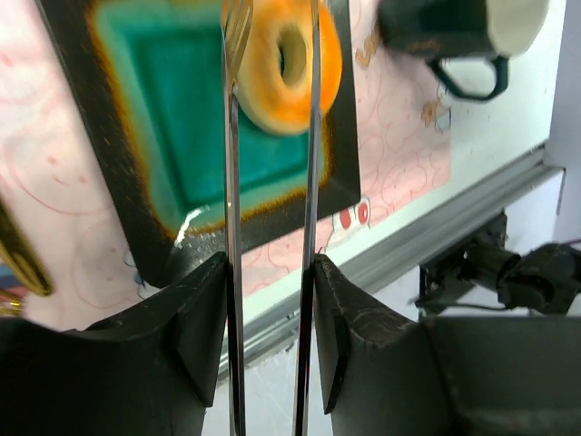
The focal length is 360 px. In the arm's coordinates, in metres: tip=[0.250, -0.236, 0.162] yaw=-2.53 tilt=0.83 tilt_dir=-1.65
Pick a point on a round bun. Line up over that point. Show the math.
Round bun: pixel (273, 94)
Where the gripper would land: (171, 202)
Gap right in the picture ≈ 0.063 m
Gap up in the picture ≈ 0.073 m
Picture right, in the arm's axes = (cos(yaw), sin(yaw)) = (cos(-2.53), sin(-2.53)) = (-0.819, -0.574)
Picture up, in the arm's axes = (-sin(yaw), cos(yaw)) = (0.574, -0.819)
Move = gap right × picture right + gap up × picture up = 0.063 × (-0.819, -0.574) + 0.073 × (0.574, -0.819) = (-0.010, -0.096) m
New position = tip + move = (0.250, -0.236) + (-0.010, -0.096) = (0.240, -0.332) m
Length of the move = √((-0.010)² + (-0.096)²) = 0.097 m
Lined up already (within 0.02 m)? 0.097 ≥ 0.02, so no
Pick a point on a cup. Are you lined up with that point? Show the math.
Cup: pixel (437, 31)
Where the gripper would land: (171, 202)
Gap right in the picture ≈ 0.200 m
Gap up in the picture ≈ 0.123 m
Picture right, in the arm's axes = (cos(yaw), sin(yaw)) = (cos(-2.53), sin(-2.53)) = (-0.819, -0.574)
Picture up, in the arm's axes = (-sin(yaw), cos(yaw)) = (0.574, -0.819)
Move = gap right × picture right + gap up × picture up = 0.200 × (-0.819, -0.574) + 0.123 × (0.574, -0.819) = (-0.093, -0.216) m
New position = tip + move = (0.250, -0.236) + (-0.093, -0.216) = (0.157, -0.452) m
Length of the move = √((-0.093)² + (-0.216)²) = 0.235 m
Lined up (within 0.02 m)? 0.235 ≥ 0.02, so no
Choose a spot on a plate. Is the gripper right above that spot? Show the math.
Plate: pixel (140, 59)
Where the gripper would land: (171, 202)
Gap right in the picture ≈ -0.012 m
Gap up in the picture ≈ 0.094 m
Picture right, in the arm's axes = (cos(yaw), sin(yaw)) = (cos(-2.53), sin(-2.53)) = (-0.819, -0.574)
Picture up, in the arm's axes = (-sin(yaw), cos(yaw)) = (0.574, -0.819)
Move = gap right × picture right + gap up × picture up = -0.012 × (-0.819, -0.574) + 0.094 × (0.574, -0.819) = (0.064, -0.070) m
New position = tip + move = (0.250, -0.236) + (0.064, -0.070) = (0.314, -0.306) m
Length of the move = √(0.064² + (-0.070)²) = 0.095 m
Lined up (within 0.02 m)? 0.095 ≥ 0.02, so no
